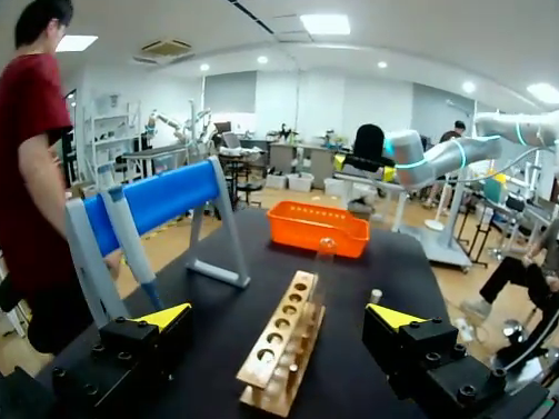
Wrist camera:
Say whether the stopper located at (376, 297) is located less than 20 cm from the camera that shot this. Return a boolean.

False

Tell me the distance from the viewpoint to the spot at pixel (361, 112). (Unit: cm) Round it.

472

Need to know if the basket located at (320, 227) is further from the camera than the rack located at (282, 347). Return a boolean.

True

